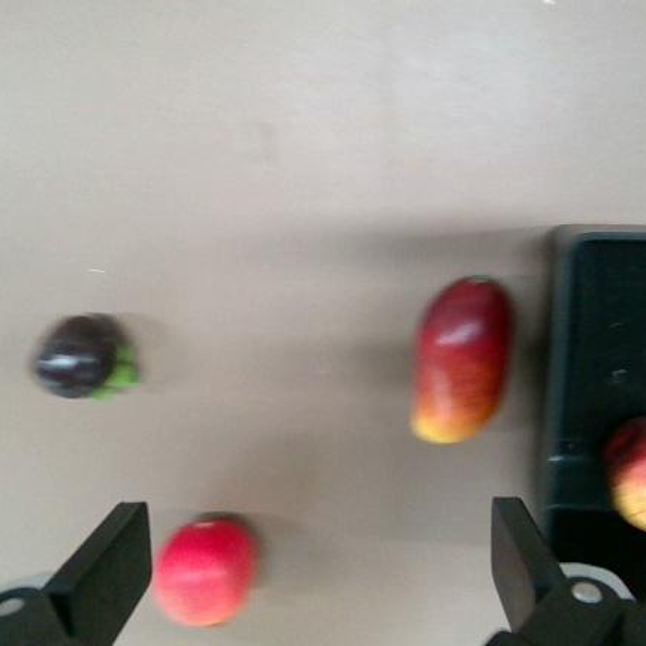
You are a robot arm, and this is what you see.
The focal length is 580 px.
Give me the depth of the dark plum-like fruit.
[A] 28.1 cm
[B] 41.7 cm
[C] 62.1 cm
[D] 92.3 cm
B
Check whether the dark plum-like fruit measures more than 20 cm from side to side.
[A] Yes
[B] No
B
